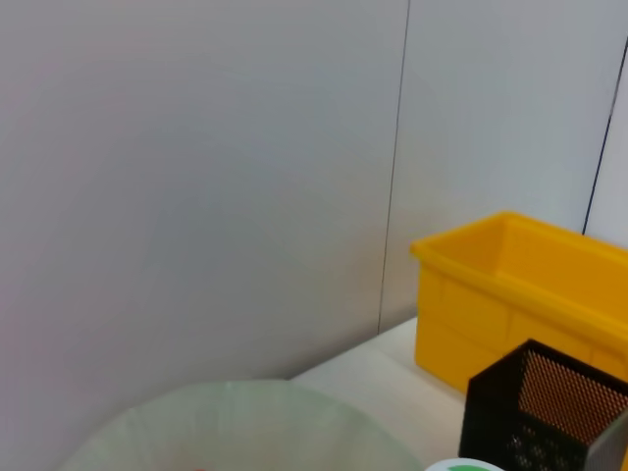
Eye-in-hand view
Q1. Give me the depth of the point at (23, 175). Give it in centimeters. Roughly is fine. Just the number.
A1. 32

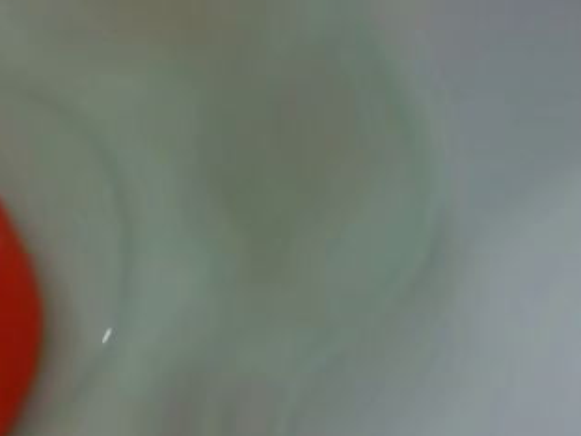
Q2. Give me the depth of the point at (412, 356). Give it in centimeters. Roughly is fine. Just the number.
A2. 23

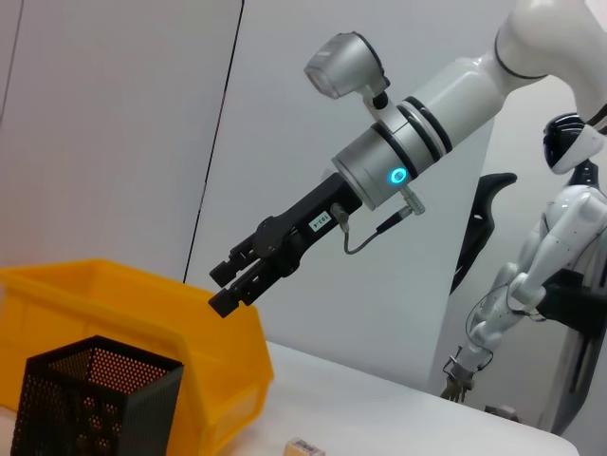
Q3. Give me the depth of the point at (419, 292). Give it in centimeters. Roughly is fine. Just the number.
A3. 84

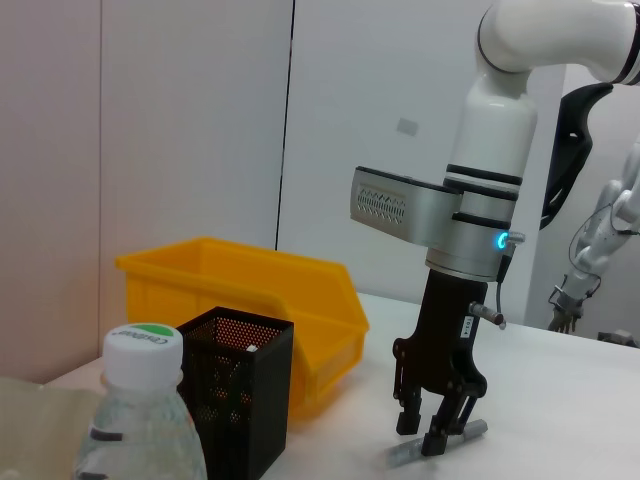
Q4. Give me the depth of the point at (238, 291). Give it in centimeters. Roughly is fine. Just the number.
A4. 53

